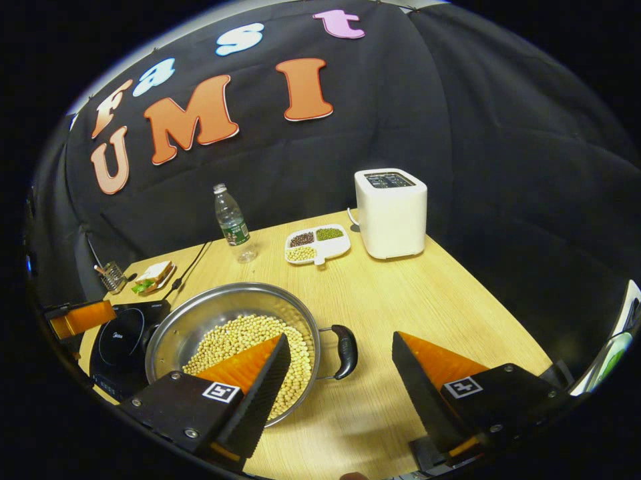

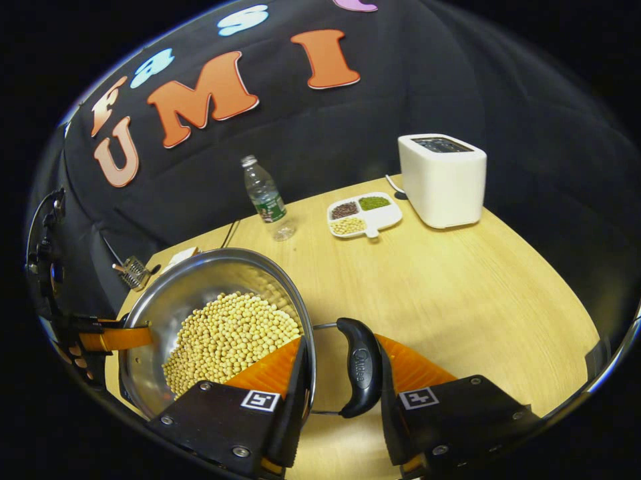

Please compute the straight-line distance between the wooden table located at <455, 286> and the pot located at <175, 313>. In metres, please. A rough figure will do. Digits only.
0.40
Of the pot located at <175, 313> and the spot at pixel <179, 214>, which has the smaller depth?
pot located at <175, 313>
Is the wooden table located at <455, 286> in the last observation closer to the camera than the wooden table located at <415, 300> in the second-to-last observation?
yes
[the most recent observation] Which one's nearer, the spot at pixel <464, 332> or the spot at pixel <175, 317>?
spot at pixel <464, 332>
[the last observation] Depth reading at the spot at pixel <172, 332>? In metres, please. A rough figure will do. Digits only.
0.21
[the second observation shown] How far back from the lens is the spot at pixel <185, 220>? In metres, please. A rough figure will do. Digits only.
0.69
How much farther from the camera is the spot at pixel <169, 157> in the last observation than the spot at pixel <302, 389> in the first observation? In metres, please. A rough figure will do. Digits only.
0.35
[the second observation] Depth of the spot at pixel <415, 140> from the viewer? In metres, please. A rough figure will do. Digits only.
0.37
